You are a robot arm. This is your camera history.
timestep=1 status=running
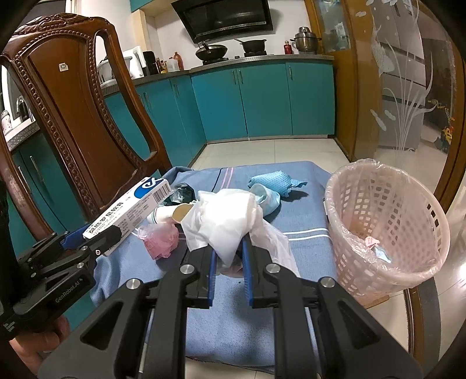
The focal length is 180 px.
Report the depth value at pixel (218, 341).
As far as I can tell, pixel (218, 341) is 0.16 metres from the camera.
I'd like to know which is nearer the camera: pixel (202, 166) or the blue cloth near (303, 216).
The nearer to the camera, of pixel (202, 166) and the blue cloth near (303, 216), is the blue cloth near (303, 216).
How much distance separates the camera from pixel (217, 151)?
Pixel (217, 151) lies at roughly 1.62 metres from the camera.
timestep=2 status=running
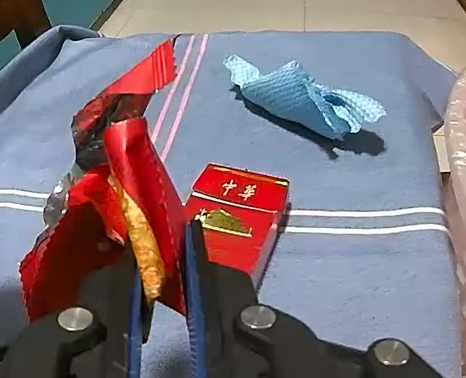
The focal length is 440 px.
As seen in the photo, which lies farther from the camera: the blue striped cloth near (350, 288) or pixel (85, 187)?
Between the blue striped cloth near (350, 288) and pixel (85, 187), the object deeper in the scene is the blue striped cloth near (350, 288).
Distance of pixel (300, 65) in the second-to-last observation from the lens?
The distance from the camera to pixel (300, 65) in the second-to-last observation is 1.14 metres.
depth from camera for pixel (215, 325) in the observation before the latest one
The range from the camera to pixel (215, 325) in the observation before the latest one is 0.18 metres.
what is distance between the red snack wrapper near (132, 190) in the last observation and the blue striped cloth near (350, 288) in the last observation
A straight line from the red snack wrapper near (132, 190) in the last observation to the blue striped cloth near (350, 288) in the last observation would be 0.17 metres long.
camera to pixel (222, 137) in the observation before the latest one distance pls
The picture puts pixel (222, 137) in the observation before the latest one at a depth of 1.71 metres.
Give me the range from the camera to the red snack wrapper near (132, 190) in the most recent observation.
Relative to the camera, the red snack wrapper near (132, 190) in the most recent observation sits at a depth of 0.11 metres.
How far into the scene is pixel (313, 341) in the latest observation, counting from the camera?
Pixel (313, 341) in the latest observation has a depth from the camera of 0.08 metres.
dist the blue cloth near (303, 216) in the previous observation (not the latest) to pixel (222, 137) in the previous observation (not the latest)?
Taking depth into account, the blue cloth near (303, 216) in the previous observation (not the latest) and pixel (222, 137) in the previous observation (not the latest) are 1.53 metres apart.
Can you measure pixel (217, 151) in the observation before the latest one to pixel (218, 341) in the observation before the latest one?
Pixel (217, 151) in the observation before the latest one and pixel (218, 341) in the observation before the latest one are 1.56 metres apart.
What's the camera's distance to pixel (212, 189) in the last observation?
The z-distance from the camera to pixel (212, 189) in the last observation is 0.27 metres.
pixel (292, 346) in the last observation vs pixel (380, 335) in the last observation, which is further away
Of the pair pixel (292, 346) in the last observation and pixel (380, 335) in the last observation, the one farther out is pixel (380, 335) in the last observation.
